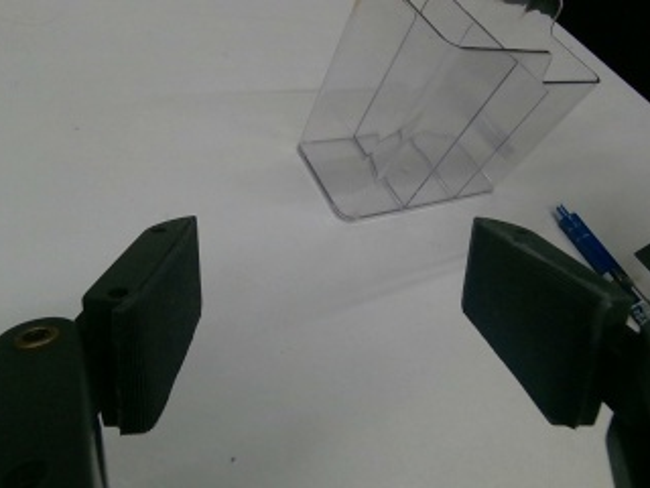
Query: I need to know: is the spot at [153, 240] over 70 mm from the camera?
Result: Yes
Query: Answer this for the image: the spot at [437, 84] closer to the camera than the spot at [153, 340]?
Result: No
Query: From where this photo was taken, how far away is the spot at [193, 184]? Use a full sentence.
Result: The spot at [193, 184] sits 213 mm from the camera.
Query: How far back from the lens is the spot at [171, 47]? Use a full sentence.
Result: The distance between the lens and the spot at [171, 47] is 268 mm.
Query: If I'm looking through this camera, how far away is the spot at [569, 70]? Use a full sentence.
Result: The range from the camera to the spot at [569, 70] is 239 mm.
Query: At what distance from the camera does the spot at [25, 263] appear? Use a full sentence.
Result: The spot at [25, 263] has a depth from the camera of 161 mm.
